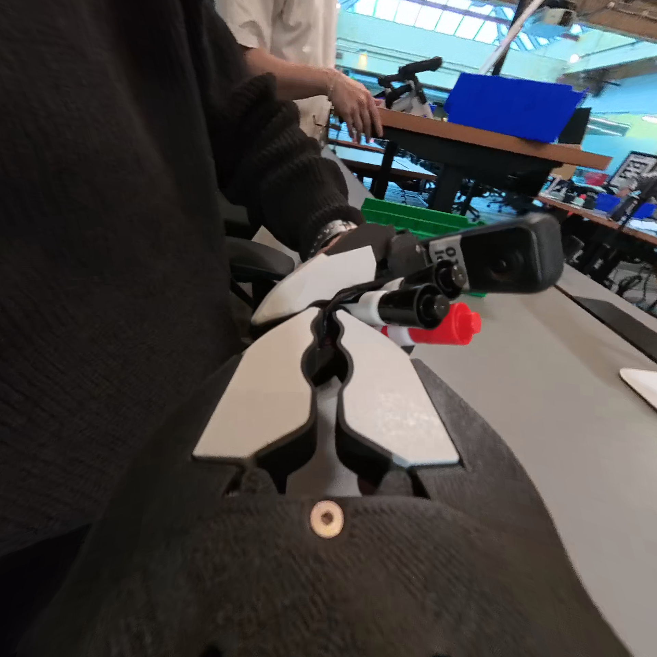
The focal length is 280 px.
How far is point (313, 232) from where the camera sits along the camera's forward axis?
26.9 cm

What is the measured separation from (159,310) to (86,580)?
174 millimetres

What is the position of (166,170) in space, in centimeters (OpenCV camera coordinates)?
(-11.3, -10.9, 19.1)

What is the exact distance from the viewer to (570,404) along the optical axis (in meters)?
0.345

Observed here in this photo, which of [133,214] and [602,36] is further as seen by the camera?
[602,36]

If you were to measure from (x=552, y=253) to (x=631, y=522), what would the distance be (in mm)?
266

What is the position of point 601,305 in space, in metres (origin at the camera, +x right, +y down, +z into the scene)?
(0.611, -0.051, 0.618)

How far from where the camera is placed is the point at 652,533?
23.4 cm

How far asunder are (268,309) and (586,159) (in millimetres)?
1017

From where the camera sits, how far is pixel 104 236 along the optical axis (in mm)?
145

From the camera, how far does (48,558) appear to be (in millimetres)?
156

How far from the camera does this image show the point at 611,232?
173.2 cm

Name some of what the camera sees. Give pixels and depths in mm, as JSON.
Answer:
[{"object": "grey desk", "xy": [533, 409], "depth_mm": 330}]

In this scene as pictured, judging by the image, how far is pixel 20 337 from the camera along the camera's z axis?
0.367 ft

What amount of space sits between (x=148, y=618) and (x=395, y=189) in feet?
12.302

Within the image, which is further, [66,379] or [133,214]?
[133,214]

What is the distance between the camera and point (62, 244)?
12.5 centimetres

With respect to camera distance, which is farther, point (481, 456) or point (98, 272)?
point (98, 272)
